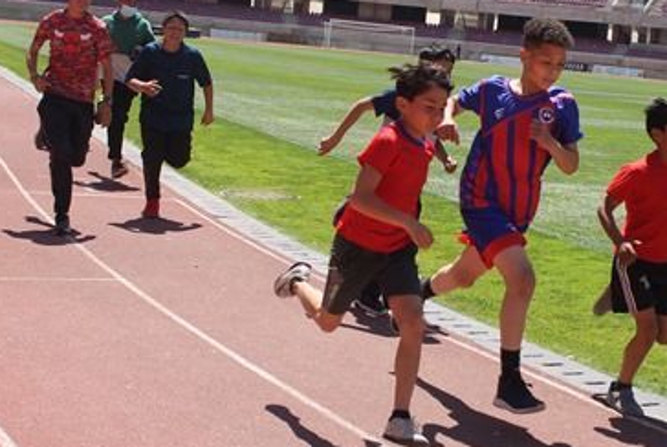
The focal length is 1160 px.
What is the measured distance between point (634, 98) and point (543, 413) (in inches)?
1418

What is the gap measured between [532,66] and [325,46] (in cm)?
6211

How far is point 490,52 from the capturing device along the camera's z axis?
70.0m

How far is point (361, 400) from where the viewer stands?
6492 millimetres

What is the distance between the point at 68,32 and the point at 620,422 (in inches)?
257

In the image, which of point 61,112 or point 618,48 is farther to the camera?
point 618,48

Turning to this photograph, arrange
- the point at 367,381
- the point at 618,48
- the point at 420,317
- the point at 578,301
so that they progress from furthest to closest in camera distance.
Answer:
the point at 618,48 > the point at 578,301 > the point at 367,381 > the point at 420,317

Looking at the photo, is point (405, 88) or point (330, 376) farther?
point (330, 376)

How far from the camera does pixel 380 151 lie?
586 cm

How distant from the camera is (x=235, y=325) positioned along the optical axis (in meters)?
7.91

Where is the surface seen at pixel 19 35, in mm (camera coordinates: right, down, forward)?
(-12128, -7289, 46138)

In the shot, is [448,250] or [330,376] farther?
[448,250]

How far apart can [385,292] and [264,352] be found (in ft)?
5.05

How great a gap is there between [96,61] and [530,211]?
5.59 metres

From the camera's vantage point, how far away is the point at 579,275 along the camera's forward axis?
33.6 ft

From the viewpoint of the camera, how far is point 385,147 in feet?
19.2

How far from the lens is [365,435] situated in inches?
233

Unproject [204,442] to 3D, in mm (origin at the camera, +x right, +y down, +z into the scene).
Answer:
(-614, 1047, 5640)

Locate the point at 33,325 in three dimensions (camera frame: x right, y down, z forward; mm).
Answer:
(-1889, 643, 7556)

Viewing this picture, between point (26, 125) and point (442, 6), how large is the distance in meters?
59.6

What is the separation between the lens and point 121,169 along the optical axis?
1409 centimetres

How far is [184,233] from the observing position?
11.2 meters

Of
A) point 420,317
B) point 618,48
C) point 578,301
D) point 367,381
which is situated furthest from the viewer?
point 618,48
